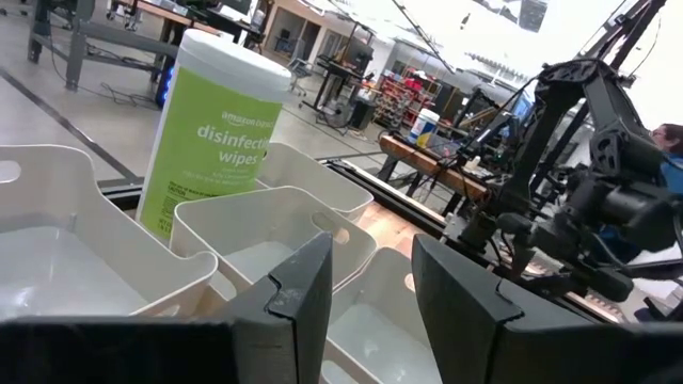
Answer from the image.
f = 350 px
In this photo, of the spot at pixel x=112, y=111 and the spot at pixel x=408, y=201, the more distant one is the spot at pixel x=112, y=111.
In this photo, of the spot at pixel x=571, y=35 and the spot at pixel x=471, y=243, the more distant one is the spot at pixel x=571, y=35.
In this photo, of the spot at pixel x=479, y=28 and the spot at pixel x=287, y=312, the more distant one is the spot at pixel x=479, y=28.
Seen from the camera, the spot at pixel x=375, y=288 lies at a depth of 0.409 metres.
